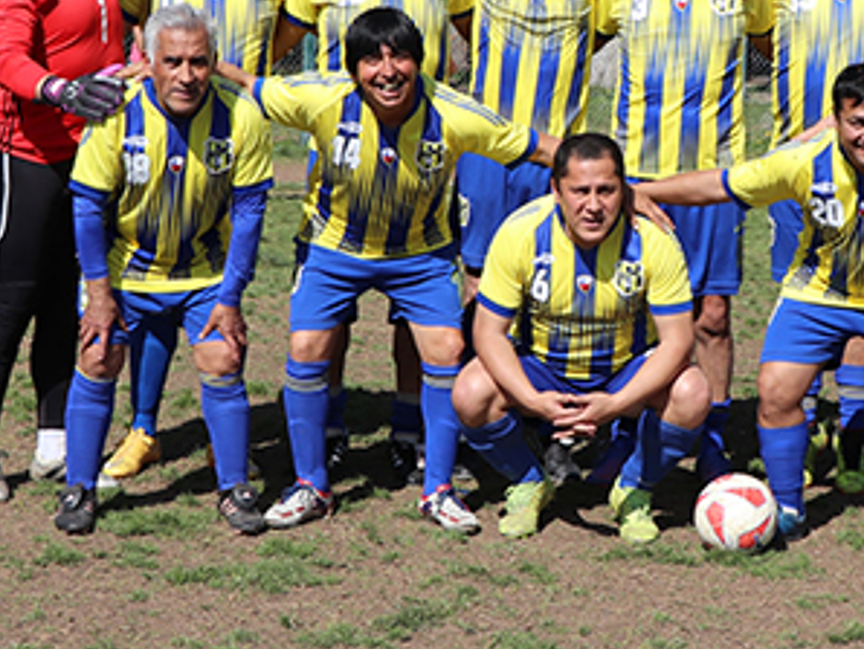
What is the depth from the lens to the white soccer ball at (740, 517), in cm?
487.1
